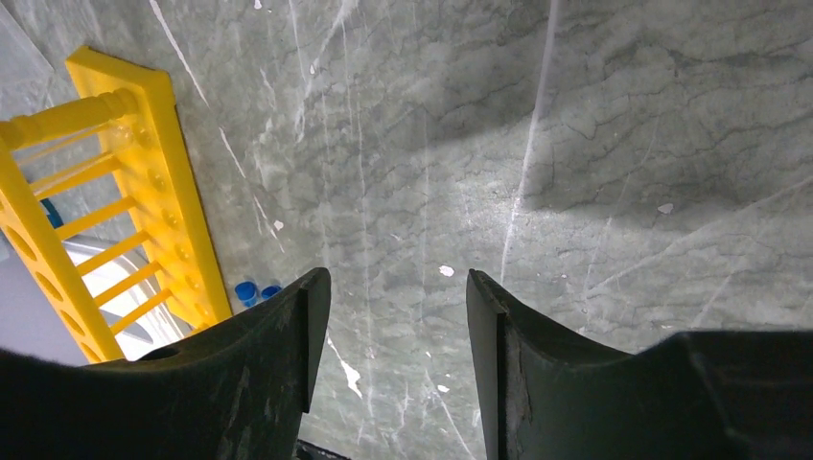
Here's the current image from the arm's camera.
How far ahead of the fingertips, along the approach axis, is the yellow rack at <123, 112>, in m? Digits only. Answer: 0.114
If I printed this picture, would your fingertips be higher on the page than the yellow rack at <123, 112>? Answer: no
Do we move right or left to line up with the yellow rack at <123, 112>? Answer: left
